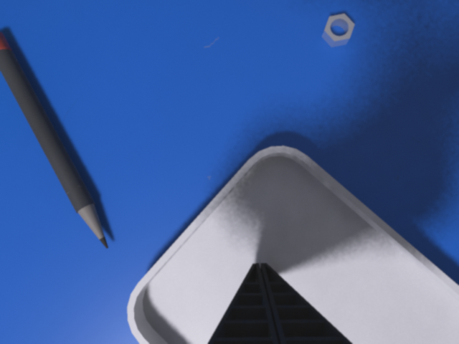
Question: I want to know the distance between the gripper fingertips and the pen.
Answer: 12.1 cm.

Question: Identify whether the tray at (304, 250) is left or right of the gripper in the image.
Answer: Right.

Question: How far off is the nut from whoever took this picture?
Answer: 17.0 cm.

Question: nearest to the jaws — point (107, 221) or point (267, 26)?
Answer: Point (107, 221).

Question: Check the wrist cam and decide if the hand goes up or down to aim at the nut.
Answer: Up.

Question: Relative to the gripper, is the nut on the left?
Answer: Nope.

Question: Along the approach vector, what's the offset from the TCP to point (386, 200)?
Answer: 1.1 cm.

